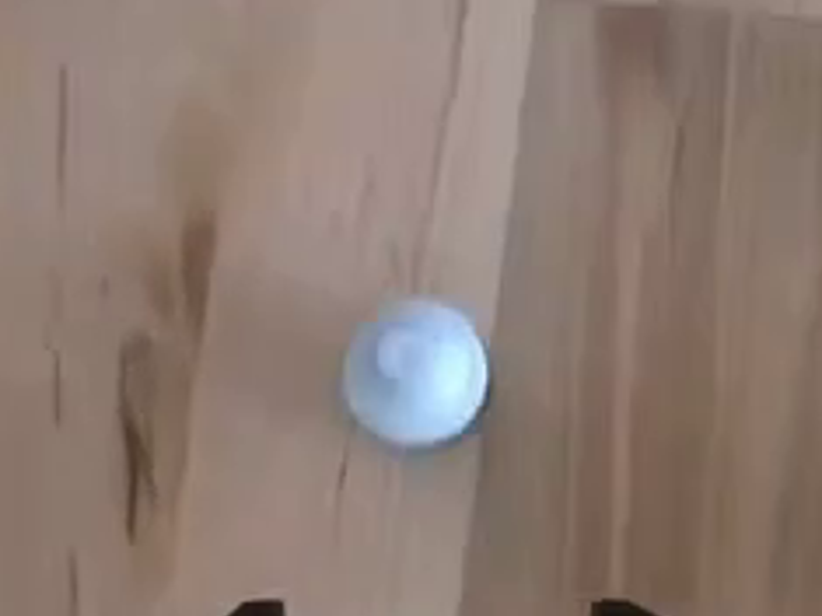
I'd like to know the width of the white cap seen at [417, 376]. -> 0.7 inches
